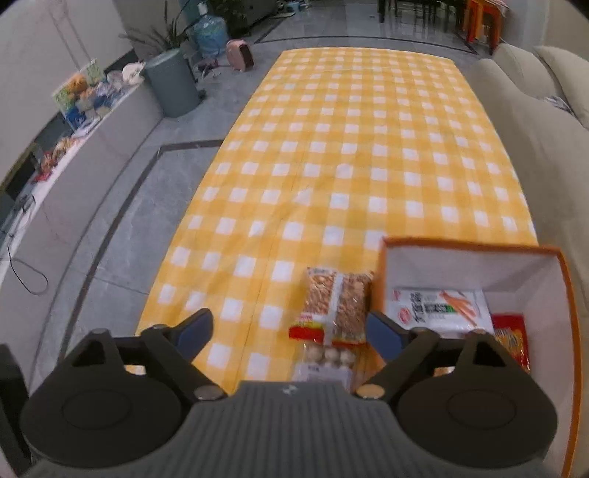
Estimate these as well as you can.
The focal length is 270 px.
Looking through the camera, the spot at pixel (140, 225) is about 1.019 m away.
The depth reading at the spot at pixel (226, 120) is 1.296 m.
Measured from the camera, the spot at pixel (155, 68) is 1.158 m away.
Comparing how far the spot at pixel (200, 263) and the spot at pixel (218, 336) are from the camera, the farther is the spot at pixel (200, 263).
